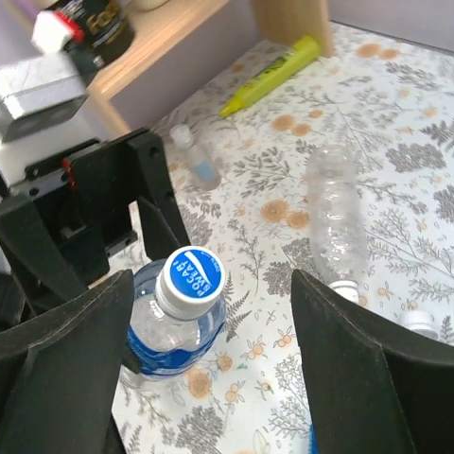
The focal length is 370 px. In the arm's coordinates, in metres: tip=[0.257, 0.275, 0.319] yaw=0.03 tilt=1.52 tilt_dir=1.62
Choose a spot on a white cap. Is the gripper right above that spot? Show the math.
White cap: pixel (190, 281)
Where the gripper would land: (327, 416)
Offset right in the image ≈ -0.018 m
Offset up in the image ≈ 0.011 m
Image right, in the arm's axes = (cos(yaw), sin(yaw)) = (cos(0.03), sin(0.03)) = (1.000, 0.030)
Image up, in the arm's axes = (-sin(yaw), cos(yaw)) = (-0.030, 1.000)
Move = offset right × image right + offset up × image up = -0.018 × (1.000, 0.030) + 0.011 × (-0.030, 1.000) = (-0.018, 0.010) m
Goal = tip + move = (0.257, 0.275) + (-0.018, 0.010) = (0.239, 0.285) m
Distance to move = √((-0.018)² + 0.010²) = 0.021 m
Lined up (within 0.02 m)? 0.021 ≥ 0.02, so no
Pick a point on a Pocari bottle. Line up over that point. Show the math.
Pocari bottle: pixel (178, 317)
Where the gripper would land: (327, 416)
Offset right in the image ≈ -0.032 m
Offset up in the image ≈ 0.002 m
Image right, in the arm's axes = (cos(yaw), sin(yaw)) = (cos(0.03), sin(0.03)) = (1.000, 0.030)
Image up, in the arm's axes = (-sin(yaw), cos(yaw)) = (-0.030, 1.000)
Move = offset right × image right + offset up × image up = -0.032 × (1.000, 0.030) + 0.002 × (-0.030, 1.000) = (-0.032, 0.001) m
Goal = tip + move = (0.257, 0.275) + (-0.032, 0.001) = (0.225, 0.276) m
Distance to move = √((-0.032)² + 0.001²) = 0.032 m
Lined up already (within 0.02 m)? 0.032 ≥ 0.02, so no
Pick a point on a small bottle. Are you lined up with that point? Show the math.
Small bottle: pixel (199, 161)
Where the gripper would land: (327, 416)
Offset right in the image ≈ -0.120 m
Offset up in the image ≈ 0.348 m
Image right, in the arm's axes = (cos(yaw), sin(yaw)) = (cos(0.03), sin(0.03)) = (1.000, 0.030)
Image up, in the arm's axes = (-sin(yaw), cos(yaw)) = (-0.030, 1.000)
Move = offset right × image right + offset up × image up = -0.120 × (1.000, 0.030) + 0.348 × (-0.030, 1.000) = (-0.130, 0.344) m
Goal = tip + move = (0.257, 0.275) + (-0.130, 0.344) = (0.127, 0.619) m
Distance to move = √((-0.130)² + 0.344²) = 0.368 m
Lined up (within 0.02 m)? 0.368 ≥ 0.02, so no
